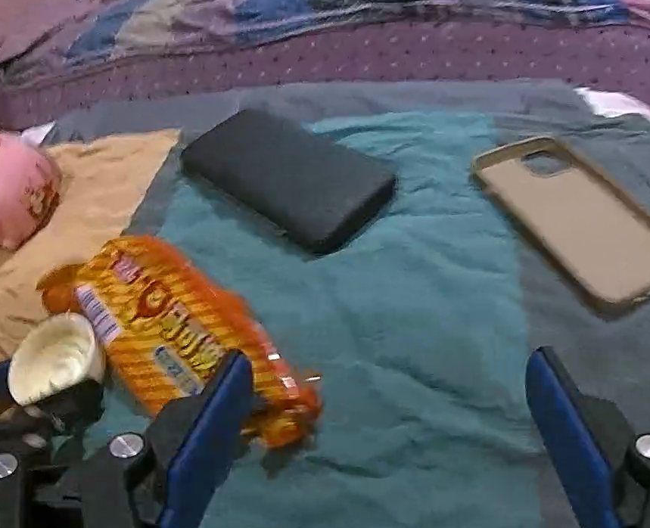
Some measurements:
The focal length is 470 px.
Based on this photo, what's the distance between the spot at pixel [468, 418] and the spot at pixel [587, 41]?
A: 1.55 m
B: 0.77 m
B

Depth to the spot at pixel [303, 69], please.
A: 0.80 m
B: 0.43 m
A

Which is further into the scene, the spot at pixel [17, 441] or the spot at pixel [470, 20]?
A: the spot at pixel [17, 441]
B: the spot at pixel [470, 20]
B

